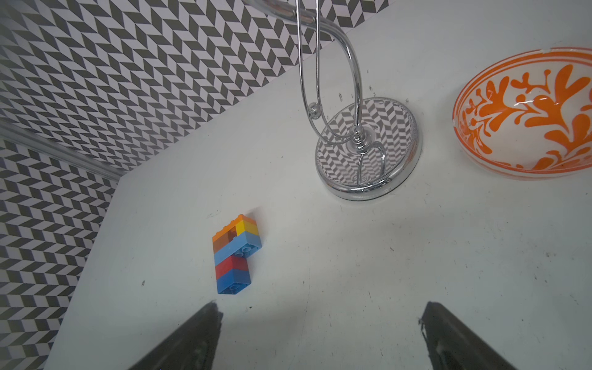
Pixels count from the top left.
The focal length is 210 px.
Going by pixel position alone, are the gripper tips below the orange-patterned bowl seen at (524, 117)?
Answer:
yes
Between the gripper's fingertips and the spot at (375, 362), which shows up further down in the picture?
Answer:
the spot at (375, 362)
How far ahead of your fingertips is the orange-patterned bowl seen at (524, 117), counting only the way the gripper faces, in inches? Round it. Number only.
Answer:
6
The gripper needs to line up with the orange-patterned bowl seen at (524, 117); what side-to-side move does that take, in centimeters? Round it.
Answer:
right: 20
